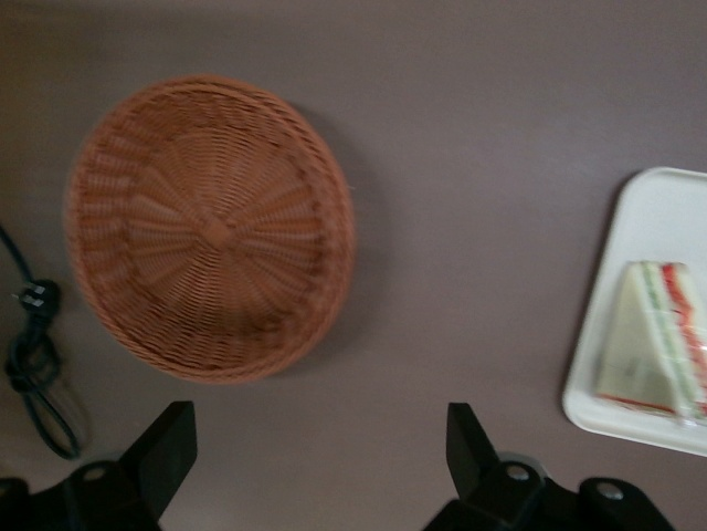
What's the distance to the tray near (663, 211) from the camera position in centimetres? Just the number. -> 39.7
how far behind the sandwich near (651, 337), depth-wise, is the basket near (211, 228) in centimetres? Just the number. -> 8.0
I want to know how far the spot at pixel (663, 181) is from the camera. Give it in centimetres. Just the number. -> 39.2
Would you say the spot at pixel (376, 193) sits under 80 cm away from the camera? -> Yes.
